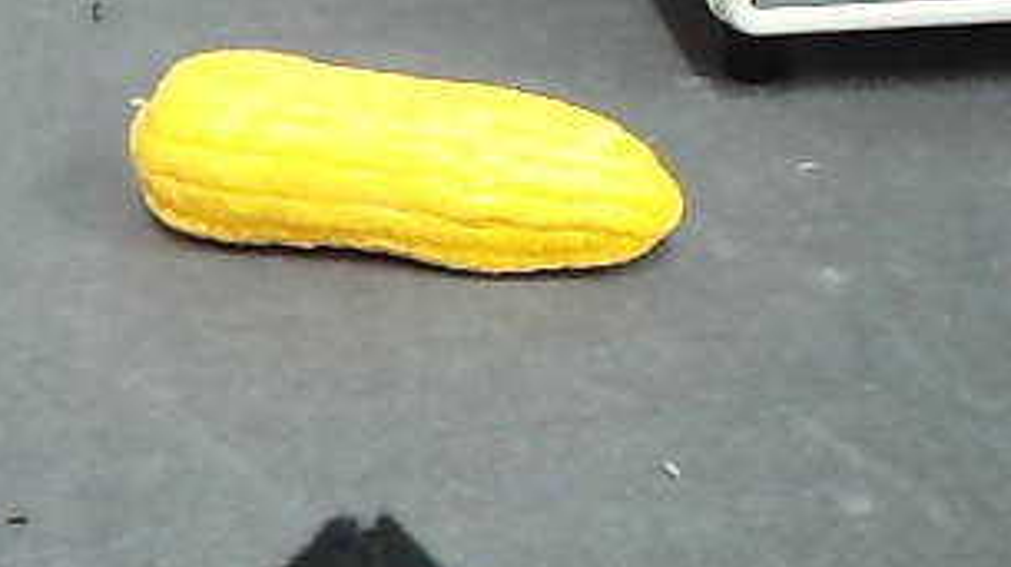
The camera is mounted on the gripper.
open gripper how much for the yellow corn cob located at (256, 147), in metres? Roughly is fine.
0.04 m.
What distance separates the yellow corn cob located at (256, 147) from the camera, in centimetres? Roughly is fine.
36 cm.
